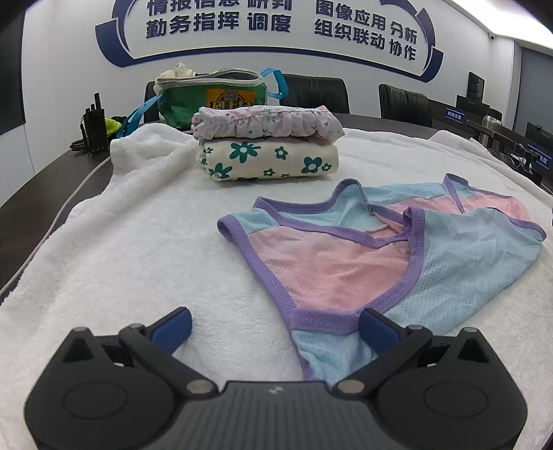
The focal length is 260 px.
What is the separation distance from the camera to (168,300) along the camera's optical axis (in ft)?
0.523

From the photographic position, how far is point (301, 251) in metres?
0.196

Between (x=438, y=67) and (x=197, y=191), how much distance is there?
3.765 meters

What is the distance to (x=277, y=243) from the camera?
0.202 m

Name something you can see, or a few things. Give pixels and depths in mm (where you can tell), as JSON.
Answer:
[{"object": "pale cable", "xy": [59, 215]}, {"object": "white fleece blanket", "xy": [145, 249], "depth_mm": 199}, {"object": "dark desk", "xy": [45, 183]}, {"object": "green zip bag", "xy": [211, 95], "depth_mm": 537}]

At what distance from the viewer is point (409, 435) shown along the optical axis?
39 mm

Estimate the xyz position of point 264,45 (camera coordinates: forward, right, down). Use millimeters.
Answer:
(1880, -113, -1958)

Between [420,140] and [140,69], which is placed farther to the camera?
[140,69]

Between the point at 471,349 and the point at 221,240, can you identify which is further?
the point at 221,240

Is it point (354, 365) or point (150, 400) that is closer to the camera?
point (150, 400)

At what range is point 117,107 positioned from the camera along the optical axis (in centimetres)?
184.5

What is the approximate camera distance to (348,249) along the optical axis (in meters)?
0.199

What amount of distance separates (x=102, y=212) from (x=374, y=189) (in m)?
0.306

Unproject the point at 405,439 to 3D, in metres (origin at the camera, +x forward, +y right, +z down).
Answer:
(0.039, 0.028, 0.040)

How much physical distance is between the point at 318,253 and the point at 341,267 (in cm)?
2.2

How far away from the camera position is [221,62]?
6.229 ft

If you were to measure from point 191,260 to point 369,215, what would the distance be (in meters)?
0.172

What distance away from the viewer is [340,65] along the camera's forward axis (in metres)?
2.137
